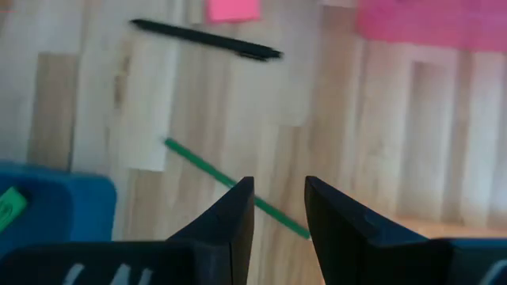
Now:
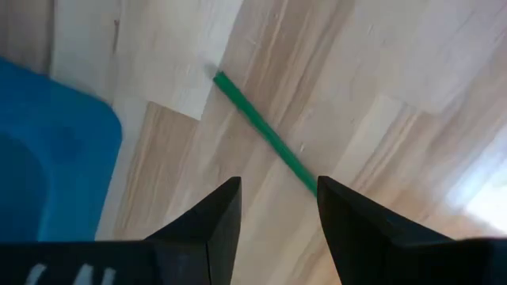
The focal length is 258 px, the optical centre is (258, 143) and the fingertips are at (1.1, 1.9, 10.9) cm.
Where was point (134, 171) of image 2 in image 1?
[127, 218]
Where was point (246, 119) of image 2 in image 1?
[191, 164]
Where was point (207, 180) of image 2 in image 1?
[176, 212]
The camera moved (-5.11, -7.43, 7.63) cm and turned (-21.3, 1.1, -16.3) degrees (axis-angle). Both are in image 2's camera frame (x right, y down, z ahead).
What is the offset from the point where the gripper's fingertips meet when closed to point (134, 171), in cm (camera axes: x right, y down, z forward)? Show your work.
Match in image 1: (127, 218)
Lens distortion: small
Without the rotation = (127, 218) rotated by (21.3, -1.1, 16.3) degrees = (120, 81)
Parallax in y = 81 - 171 = -90 px
Pixels from centre = 81 - 143 = -62 px
Depth = (focal length · move down - pixels from centre · move ahead) / parallax = (258 · (-7.43) - (-62) · 7.63) / (-90) = (-1916.94 - (-473.06)) / (-90) = -1443.88 / (-90) = 16.0 cm
Right of the camera = (x - centre x) · depth / focal length = (134 - 258) · 16.0 / 258 = -7.7 cm
Down from the camera = (y - centre y) · depth / focal length = (171 - 143) · 16.0 / 258 = 1.7 cm
From the fingertips = (right, down, depth) - fingertips = (-7.7, 1.7, 16.0) - (1.1, 1.9, 10.9) = (-8.8, -0.2, 5.1) cm
Between the fingers? no
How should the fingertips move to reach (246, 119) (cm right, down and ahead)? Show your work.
Match in image 1: (191, 164)
Lens distortion: small
Without the rotation = (191, 164) rotated by (21.3, -1.1, 16.3) degrees = (193, 45)
Parallax in y = 45 - 119 = -74 px
Pixels from centre = 45 - 143 = -98 px
Depth = (focal length · move down - pixels from centre · move ahead) / parallax = (258 · (-7.43) - (-98) · 7.63) / (-74) = (-1916.94 - (-747.74)) / (-74) = -1169.2 / (-74) = 15.8 cm
Right of the camera = (x - centre x) · depth / focal length = (246 - 258) · 15.8 / 258 = -0.7 cm
Down from the camera = (y - centre y) · depth / focal length = (119 - 143) · 15.8 / 258 = -1.5 cm
From the fingertips = (right, down, depth) - fingertips = (-0.7, -1.5, 15.8) - (1.1, 1.9, 10.9) = (-1.8, -3.4, 4.9) cm
Between the fingers? no
